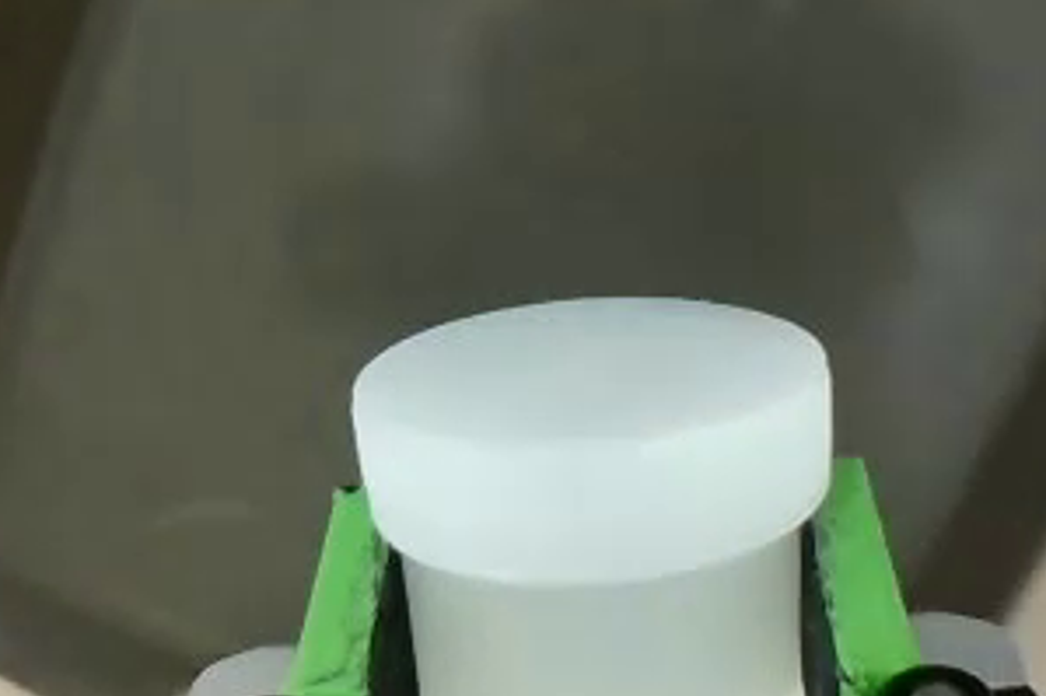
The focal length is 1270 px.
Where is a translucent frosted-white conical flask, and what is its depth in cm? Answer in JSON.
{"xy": [596, 470], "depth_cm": 11.7}
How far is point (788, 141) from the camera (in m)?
0.293
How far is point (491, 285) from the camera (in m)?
0.306
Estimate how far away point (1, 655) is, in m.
0.319
